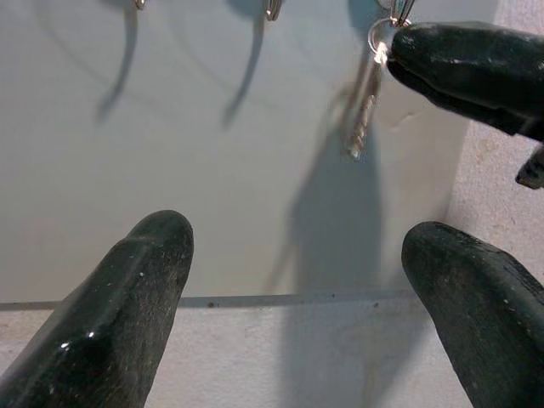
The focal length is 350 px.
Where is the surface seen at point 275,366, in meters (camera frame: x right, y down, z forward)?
(0.001, 0.121, 0.255)

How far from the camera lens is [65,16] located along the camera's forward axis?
162 millimetres

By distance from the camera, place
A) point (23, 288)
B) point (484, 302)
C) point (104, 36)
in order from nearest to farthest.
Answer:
point (484, 302)
point (104, 36)
point (23, 288)

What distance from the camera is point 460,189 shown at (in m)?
0.222

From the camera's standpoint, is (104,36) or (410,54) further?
(104,36)

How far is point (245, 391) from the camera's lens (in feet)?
0.848

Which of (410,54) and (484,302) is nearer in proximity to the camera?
(484,302)

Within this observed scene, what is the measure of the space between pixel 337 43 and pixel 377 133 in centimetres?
5.4

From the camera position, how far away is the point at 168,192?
0.643 feet

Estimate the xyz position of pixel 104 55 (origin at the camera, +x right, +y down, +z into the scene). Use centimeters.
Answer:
(-8.4, -7.3, 17.0)

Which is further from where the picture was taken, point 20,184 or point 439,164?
point 439,164

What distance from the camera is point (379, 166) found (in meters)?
0.206

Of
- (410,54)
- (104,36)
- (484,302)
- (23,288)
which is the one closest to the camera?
(484,302)

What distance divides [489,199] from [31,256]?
28.7 cm

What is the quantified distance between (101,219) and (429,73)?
182mm

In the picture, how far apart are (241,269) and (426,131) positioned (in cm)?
14.0

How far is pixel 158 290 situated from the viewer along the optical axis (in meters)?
0.074

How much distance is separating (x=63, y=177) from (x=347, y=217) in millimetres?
164

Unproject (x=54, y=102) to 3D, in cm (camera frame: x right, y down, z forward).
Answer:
(-11.1, -5.1, 17.4)

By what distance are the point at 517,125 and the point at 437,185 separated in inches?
3.44

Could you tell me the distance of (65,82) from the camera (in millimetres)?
171

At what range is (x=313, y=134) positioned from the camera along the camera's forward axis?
195 millimetres

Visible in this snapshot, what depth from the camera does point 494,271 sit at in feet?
0.224
